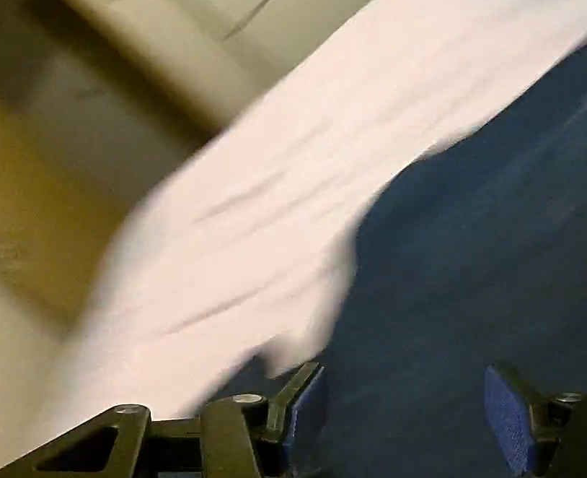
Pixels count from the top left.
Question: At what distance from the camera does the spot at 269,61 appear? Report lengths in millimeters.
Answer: About 2209 millimeters.

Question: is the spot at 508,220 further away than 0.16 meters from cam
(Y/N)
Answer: Y

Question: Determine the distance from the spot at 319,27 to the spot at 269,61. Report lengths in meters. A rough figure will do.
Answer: About 0.26 meters.

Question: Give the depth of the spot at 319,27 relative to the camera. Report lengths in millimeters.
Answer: Around 2106 millimeters.

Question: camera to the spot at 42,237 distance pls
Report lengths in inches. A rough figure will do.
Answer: Its depth is about 88 inches.

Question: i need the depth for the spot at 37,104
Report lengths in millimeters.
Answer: About 3077 millimeters from the camera.

